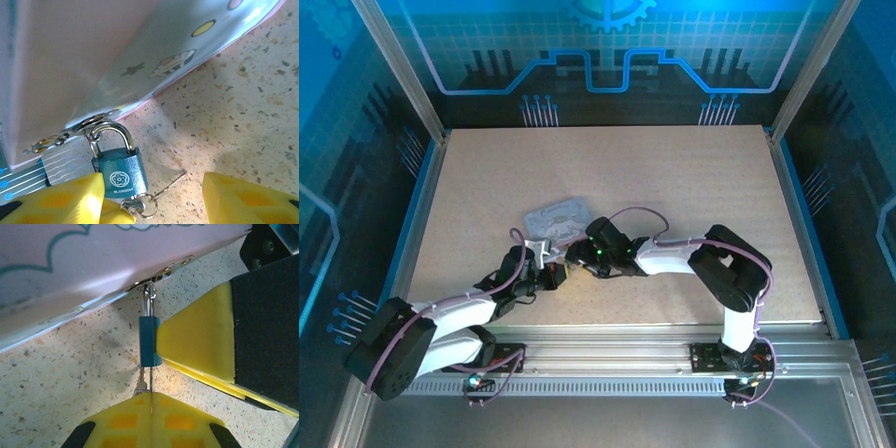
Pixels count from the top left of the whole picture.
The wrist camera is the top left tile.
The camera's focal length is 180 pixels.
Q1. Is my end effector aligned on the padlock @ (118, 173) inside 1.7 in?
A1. Yes.

